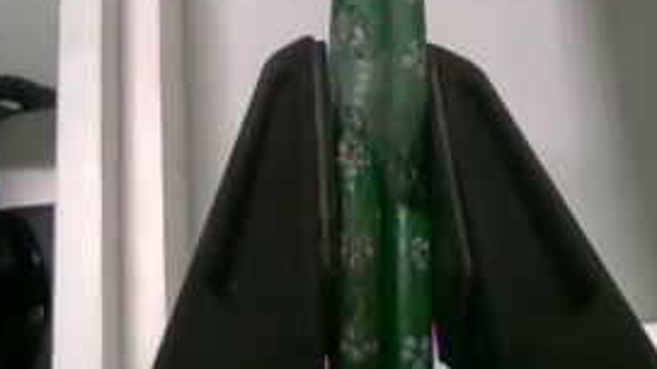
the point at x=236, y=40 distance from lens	47.9 cm.
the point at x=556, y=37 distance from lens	49.0 cm.
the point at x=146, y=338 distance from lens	32.1 cm.
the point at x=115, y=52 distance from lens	32.9 cm.
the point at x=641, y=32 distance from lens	49.4 cm.
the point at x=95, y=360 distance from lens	28.5 cm.
